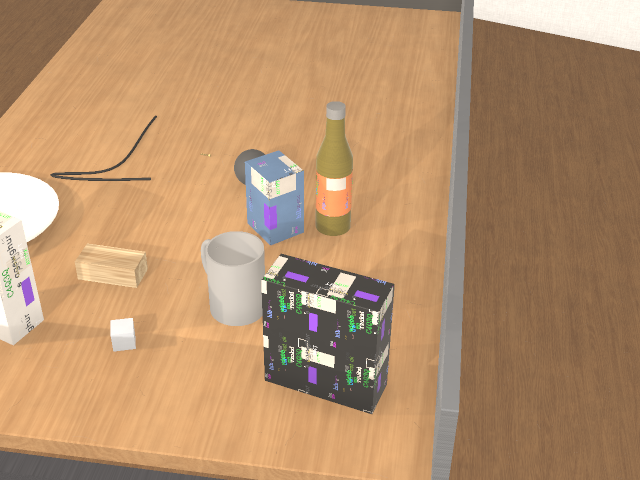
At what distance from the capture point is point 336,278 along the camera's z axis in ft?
3.861

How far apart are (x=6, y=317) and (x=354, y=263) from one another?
21.25 inches

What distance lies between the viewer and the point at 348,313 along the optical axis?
3.763 feet

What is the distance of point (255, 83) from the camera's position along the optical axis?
1.994 metres

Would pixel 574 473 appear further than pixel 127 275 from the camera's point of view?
Yes

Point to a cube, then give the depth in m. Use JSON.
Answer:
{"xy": [122, 334], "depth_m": 1.311}

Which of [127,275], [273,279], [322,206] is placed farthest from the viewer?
[322,206]

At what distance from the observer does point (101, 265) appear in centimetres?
142.8

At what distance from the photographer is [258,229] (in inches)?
61.03

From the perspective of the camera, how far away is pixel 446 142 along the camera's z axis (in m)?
1.805

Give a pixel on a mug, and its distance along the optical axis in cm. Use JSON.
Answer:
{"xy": [234, 282], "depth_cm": 132.3}

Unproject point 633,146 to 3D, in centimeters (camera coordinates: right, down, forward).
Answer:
(119.1, -35.5, 350.6)

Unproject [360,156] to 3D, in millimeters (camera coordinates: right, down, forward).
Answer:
(77, -159, 1760)

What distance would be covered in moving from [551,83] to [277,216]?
8.858 feet

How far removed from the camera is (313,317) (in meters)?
1.175

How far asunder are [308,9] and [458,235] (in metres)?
1.184

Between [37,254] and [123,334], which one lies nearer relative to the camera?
[123,334]

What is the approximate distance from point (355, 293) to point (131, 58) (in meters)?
1.147

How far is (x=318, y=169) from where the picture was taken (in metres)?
1.494
